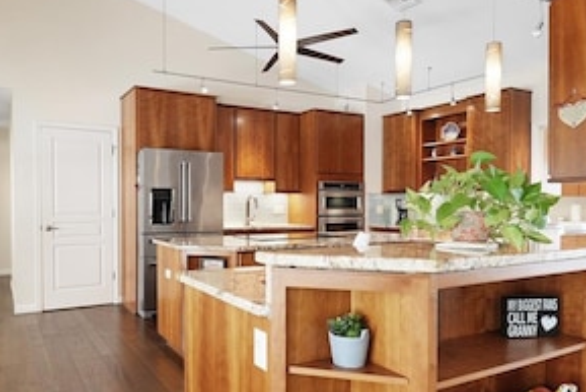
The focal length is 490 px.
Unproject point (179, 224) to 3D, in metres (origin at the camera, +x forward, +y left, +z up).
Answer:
(5.37, 1.31, -0.32)

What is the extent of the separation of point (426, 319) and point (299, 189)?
18.0 ft

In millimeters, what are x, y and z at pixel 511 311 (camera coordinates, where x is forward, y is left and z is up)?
(1968, -837, -450)

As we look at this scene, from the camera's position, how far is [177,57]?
6.09 m

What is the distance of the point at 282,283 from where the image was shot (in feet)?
4.91

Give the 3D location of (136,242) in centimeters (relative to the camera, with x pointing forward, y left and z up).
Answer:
(516, 173, -51)

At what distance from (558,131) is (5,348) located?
14.7 ft

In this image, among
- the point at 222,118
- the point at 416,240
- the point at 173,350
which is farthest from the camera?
the point at 222,118

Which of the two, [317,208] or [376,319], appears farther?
[317,208]

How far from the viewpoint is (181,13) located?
5.90 meters

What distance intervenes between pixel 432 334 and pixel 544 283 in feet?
3.16

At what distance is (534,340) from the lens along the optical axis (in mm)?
1963

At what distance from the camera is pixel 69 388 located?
3097 millimetres

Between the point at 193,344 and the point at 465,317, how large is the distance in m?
1.12

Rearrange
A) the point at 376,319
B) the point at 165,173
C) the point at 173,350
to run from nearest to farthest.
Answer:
the point at 376,319
the point at 173,350
the point at 165,173

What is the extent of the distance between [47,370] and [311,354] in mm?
2690

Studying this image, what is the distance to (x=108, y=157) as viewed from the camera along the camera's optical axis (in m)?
5.55

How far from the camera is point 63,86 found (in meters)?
5.32

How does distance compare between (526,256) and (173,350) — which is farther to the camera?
(173,350)

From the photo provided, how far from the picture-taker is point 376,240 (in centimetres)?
247

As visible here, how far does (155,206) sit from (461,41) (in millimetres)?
3747

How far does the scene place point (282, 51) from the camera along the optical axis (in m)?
2.77
